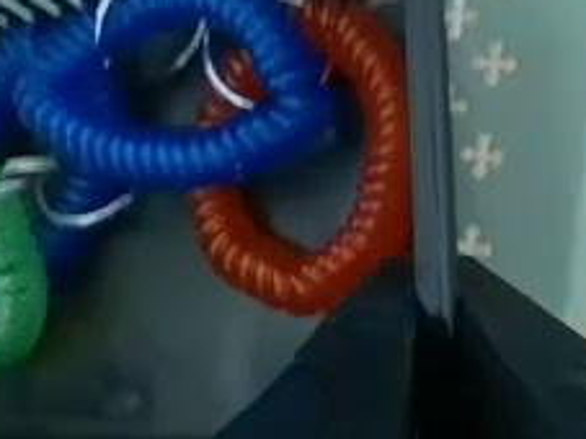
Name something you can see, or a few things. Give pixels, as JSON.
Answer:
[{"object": "black basket", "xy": [1, 143]}]

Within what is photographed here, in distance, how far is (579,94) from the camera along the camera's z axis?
0.443 feet

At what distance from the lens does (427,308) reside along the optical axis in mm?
92

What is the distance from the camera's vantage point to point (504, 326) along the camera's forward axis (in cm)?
8.3

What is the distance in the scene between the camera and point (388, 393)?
0.07 m

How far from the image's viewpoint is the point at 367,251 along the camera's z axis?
132 millimetres

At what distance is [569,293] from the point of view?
13.7 centimetres

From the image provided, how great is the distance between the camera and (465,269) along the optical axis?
10.0 centimetres

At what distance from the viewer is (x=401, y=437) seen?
0.210ft

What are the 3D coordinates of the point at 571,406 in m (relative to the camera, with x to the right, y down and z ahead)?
(0.022, 0.015, 0.067)
